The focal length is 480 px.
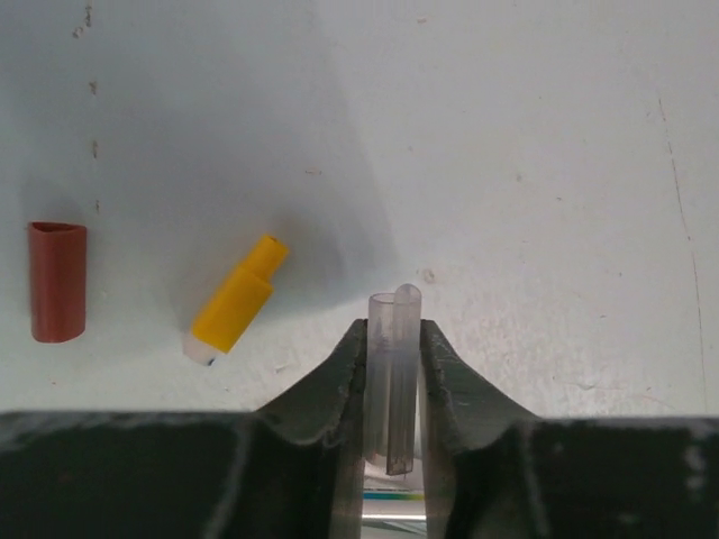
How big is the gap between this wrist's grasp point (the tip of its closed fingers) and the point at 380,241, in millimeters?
29

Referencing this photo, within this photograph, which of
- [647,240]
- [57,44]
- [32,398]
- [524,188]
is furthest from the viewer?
[647,240]

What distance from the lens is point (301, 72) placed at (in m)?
0.138

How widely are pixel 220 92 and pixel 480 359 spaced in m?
0.128

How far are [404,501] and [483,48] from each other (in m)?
0.168

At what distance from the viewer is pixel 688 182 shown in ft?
0.607

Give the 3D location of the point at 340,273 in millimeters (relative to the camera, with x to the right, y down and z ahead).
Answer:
(-6, 1, 159)

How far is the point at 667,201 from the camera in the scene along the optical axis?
185 mm

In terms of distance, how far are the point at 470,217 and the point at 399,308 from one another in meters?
0.057

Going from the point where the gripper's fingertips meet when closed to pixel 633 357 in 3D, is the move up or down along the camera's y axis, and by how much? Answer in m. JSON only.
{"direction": "down", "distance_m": 0.021}

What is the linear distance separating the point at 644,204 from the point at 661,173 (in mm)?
14

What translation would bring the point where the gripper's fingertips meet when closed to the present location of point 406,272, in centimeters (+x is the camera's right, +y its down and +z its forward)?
(0.5, -1.7, 1.5)

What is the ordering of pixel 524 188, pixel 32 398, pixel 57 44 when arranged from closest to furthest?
pixel 57 44
pixel 32 398
pixel 524 188

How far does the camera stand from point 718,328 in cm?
21.5

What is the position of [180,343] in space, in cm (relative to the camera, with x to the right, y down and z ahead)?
(-5.4, 2.2, 15.2)

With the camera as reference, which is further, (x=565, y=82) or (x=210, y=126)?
(x=565, y=82)

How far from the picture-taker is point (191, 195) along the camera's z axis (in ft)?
0.461

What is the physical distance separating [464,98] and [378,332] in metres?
0.082

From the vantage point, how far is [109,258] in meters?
0.140

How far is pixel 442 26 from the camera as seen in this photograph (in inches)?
5.66

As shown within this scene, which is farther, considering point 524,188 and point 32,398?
point 524,188

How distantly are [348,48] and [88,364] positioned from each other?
11.9cm

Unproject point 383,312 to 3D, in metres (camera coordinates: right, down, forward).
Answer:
(0.006, 0.011, 0.123)

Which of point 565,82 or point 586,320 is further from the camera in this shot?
point 586,320

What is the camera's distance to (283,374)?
0.164 metres

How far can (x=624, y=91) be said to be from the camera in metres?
0.166

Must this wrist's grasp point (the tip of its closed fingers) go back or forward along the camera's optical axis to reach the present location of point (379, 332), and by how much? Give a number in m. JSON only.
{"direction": "back", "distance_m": 0.028}
